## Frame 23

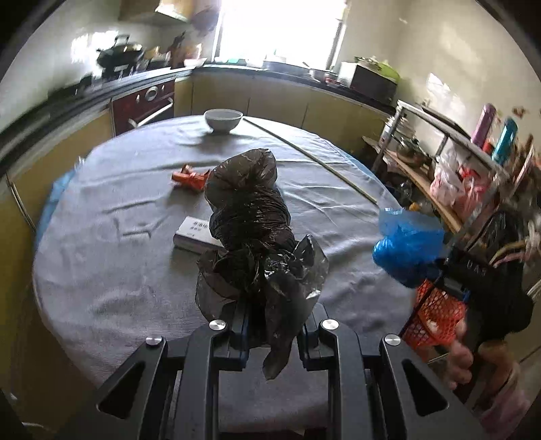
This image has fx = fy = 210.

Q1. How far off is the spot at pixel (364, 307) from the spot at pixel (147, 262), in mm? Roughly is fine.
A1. 300mm

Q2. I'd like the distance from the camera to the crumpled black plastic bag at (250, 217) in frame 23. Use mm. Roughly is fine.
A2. 110mm

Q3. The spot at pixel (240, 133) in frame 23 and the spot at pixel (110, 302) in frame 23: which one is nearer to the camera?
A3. the spot at pixel (110, 302) in frame 23

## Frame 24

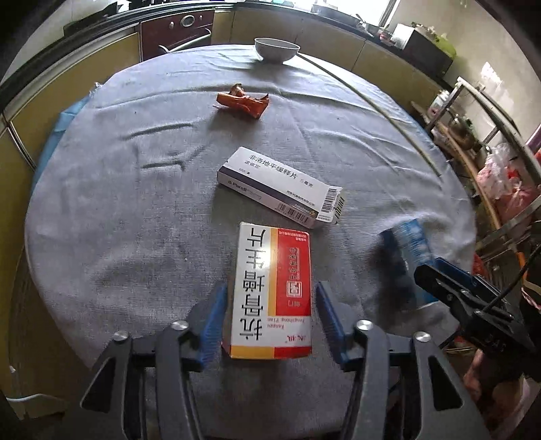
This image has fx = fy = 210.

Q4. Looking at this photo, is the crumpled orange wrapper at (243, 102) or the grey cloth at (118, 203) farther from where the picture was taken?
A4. the crumpled orange wrapper

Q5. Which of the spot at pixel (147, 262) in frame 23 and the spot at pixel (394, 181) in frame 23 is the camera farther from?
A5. the spot at pixel (394, 181) in frame 23

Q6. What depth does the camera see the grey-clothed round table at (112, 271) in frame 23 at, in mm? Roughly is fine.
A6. 214mm

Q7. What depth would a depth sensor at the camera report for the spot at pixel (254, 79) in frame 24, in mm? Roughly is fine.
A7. 318mm

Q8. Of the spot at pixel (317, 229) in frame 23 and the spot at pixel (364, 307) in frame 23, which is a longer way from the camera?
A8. the spot at pixel (317, 229) in frame 23

